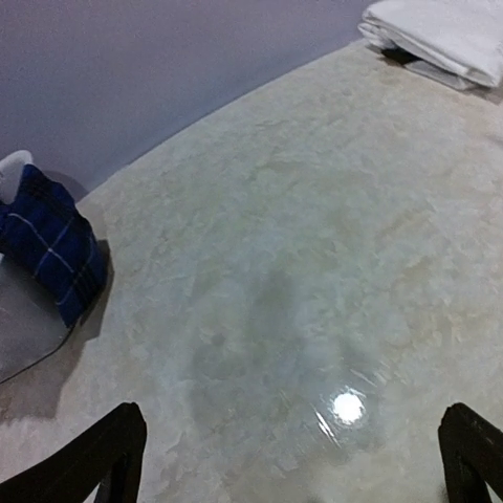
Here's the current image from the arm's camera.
Laterally, the plaid cloth at (47, 238) lies away from the gripper tips by 0.253 metres to the left.
